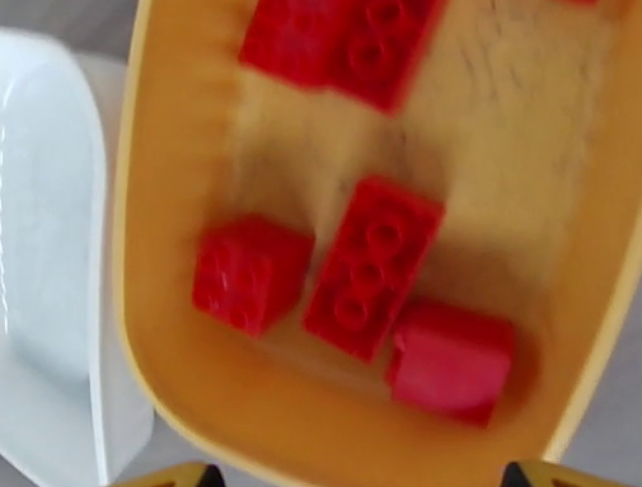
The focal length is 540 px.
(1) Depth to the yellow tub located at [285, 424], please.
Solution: 20.6 cm
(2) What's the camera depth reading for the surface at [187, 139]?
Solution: 19.4 cm
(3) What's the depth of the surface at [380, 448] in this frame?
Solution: 19.7 cm
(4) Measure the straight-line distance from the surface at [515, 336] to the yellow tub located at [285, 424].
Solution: 9.7 cm
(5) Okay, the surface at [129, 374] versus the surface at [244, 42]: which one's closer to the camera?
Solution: the surface at [244, 42]
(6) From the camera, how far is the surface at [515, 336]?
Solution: 19.8 cm
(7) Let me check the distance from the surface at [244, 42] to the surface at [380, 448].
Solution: 16.1 cm
